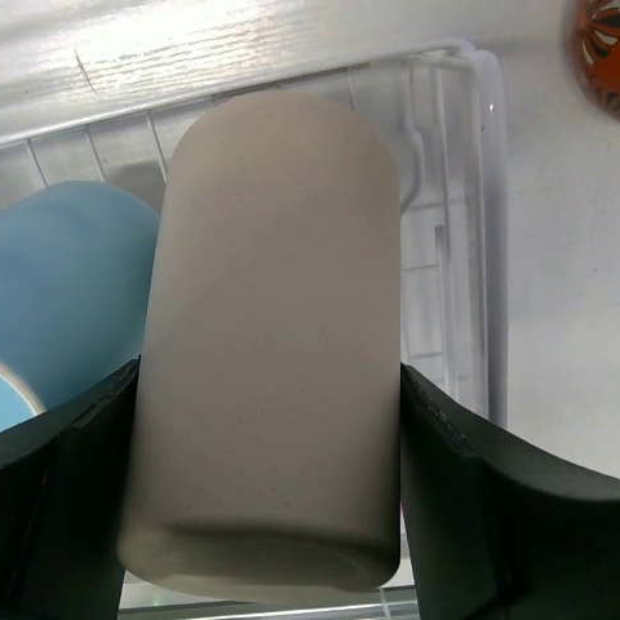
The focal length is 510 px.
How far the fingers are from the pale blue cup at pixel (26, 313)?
7.1 centimeters
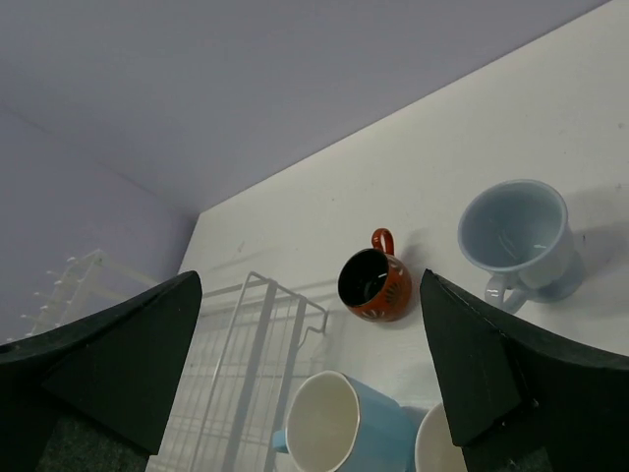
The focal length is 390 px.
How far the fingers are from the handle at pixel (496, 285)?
21.3 centimeters
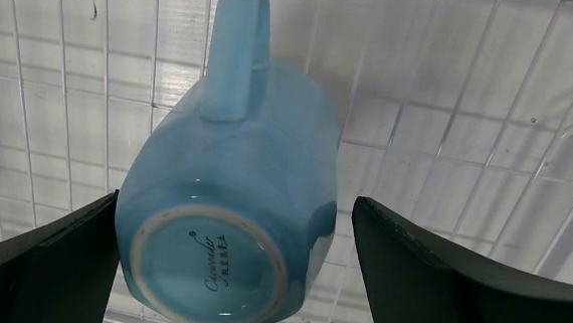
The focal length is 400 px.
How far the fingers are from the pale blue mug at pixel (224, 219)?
4.4 centimeters
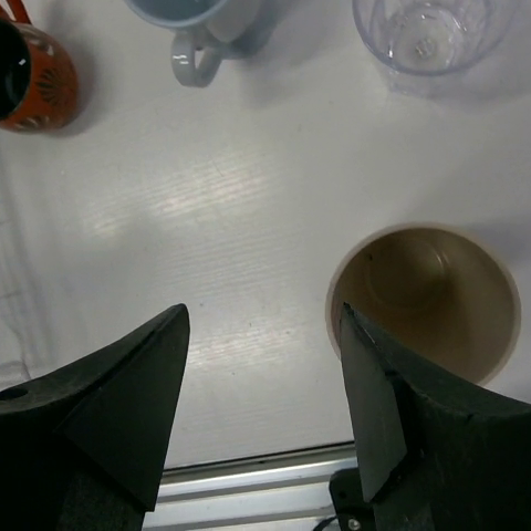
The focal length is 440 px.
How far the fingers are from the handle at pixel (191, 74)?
18.0 centimeters
